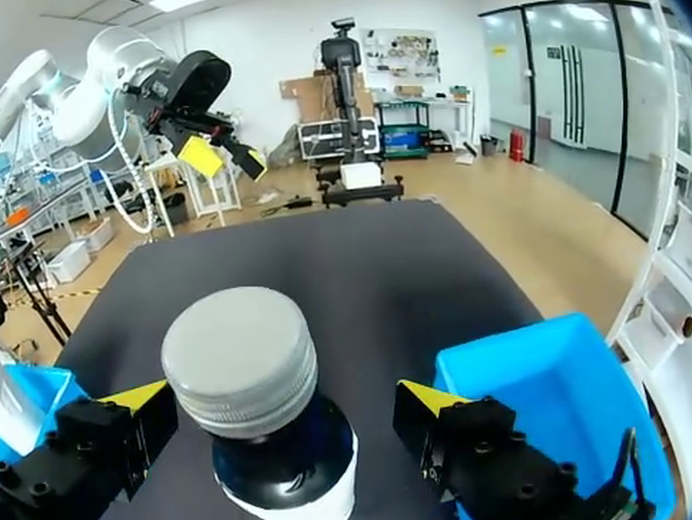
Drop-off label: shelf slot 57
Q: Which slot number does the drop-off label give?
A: Slot 57
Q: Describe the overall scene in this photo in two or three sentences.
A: A dark bottle with a pale lid stands near a black tabletop, between two black gripper jaws with yellow tips. Blue bins sit on either side, and a white robot arm reaches in from the upper left. Behind the table is a bright workshop-like room with a tan floor, shelving and glass panels.
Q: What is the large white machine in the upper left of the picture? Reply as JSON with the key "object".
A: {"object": "robot arm"}
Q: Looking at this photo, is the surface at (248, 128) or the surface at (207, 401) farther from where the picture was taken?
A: the surface at (248, 128)
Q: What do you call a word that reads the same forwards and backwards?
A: A palindrome
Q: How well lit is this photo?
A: The room is brightly and fairly evenly lit.
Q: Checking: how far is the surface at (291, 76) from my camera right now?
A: 341 cm
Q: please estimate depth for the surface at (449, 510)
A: 16 cm
